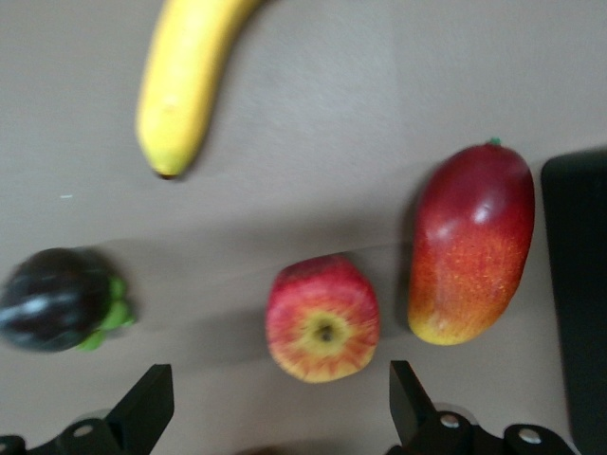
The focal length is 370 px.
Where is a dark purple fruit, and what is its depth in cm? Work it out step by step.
Location: (57, 298)
Edge pixels: (68, 248), (68, 349)
Size in pixels = 349 - 248 = 101 px
True size ≈ 6.0 cm
Depth = focal length · true size / size in pixels = 370 · 6.0 / 101 = 22.0 cm
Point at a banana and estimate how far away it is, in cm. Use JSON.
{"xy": [184, 81], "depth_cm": 19.5}
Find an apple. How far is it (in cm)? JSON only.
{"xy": [322, 318], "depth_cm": 19.3}
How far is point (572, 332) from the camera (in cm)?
24.1
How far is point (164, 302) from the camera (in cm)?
25.5
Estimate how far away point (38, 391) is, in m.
0.270
